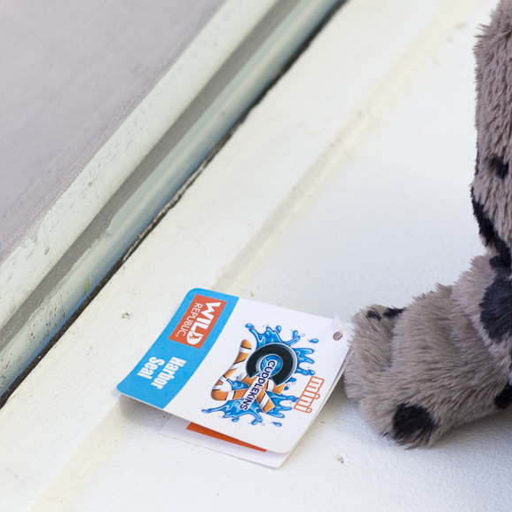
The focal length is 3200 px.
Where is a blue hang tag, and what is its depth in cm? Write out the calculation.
Pixel: (241, 369)
Edge pixels: (132, 369), (342, 369)
Apparent size = 342 − 132 = 210 px
True size ≈ 4.9 cm
Depth = focal length × true size ÷ apparent size = 3200 × 4.9 ÷ 210 = 74.7 cm
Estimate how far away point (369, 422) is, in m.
0.739
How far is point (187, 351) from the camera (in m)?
0.758
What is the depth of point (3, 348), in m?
0.764
